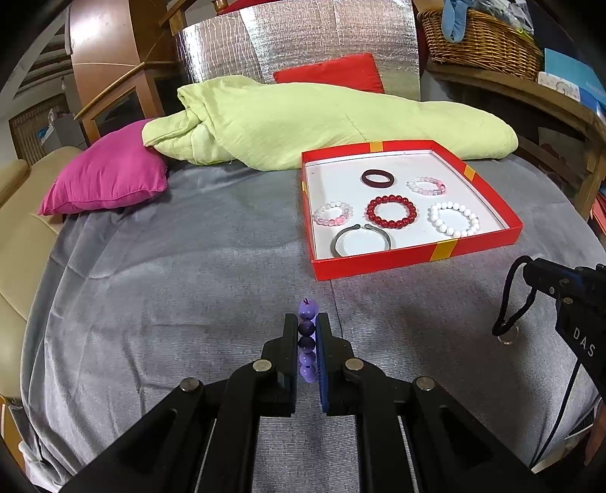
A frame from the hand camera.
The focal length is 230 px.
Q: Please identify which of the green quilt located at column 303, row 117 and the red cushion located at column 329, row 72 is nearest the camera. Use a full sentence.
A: Comparing the green quilt located at column 303, row 117 with the red cushion located at column 329, row 72, the nearer to the camera is the green quilt.
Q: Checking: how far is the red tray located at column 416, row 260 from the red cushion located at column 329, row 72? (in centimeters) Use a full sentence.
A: From the red tray located at column 416, row 260 to the red cushion located at column 329, row 72 it is 85.9 cm.
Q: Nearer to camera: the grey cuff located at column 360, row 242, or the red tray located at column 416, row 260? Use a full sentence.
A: Measured from the camera, the closer of the grey cuff located at column 360, row 242 and the red tray located at column 416, row 260 is the red tray.
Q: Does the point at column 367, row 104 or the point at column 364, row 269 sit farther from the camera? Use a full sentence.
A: When the point at column 367, row 104 and the point at column 364, row 269 are compared by camera distance, the farther is the point at column 367, row 104.
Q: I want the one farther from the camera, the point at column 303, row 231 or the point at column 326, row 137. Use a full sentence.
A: From the camera's viewpoint, the farther of the point at column 303, row 231 and the point at column 326, row 137 is the point at column 326, row 137.
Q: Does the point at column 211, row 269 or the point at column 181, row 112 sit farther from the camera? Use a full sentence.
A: Depth comparison of the point at column 211, row 269 and the point at column 181, row 112: the farther is the point at column 181, row 112.
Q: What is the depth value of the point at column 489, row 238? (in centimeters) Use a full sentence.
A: The estimated depth of the point at column 489, row 238 from the camera is 19.4 cm.
